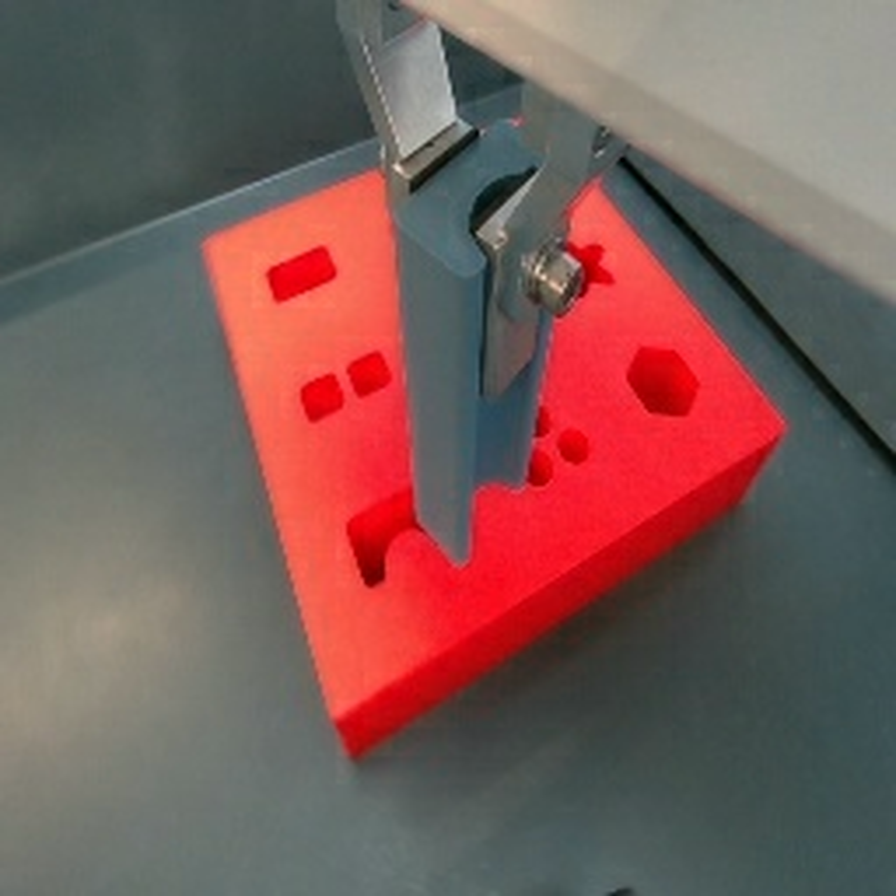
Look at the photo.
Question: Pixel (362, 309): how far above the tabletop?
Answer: around 0.050m

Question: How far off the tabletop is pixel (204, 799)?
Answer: around 0.000m

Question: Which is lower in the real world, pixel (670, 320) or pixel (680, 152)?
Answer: pixel (670, 320)

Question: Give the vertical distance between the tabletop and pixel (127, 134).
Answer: around 0.046m

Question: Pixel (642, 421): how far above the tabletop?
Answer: around 0.050m

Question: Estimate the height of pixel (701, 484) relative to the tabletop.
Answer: around 0.047m

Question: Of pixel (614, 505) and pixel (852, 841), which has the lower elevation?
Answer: pixel (852, 841)

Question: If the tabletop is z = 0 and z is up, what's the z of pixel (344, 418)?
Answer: around 0.050m

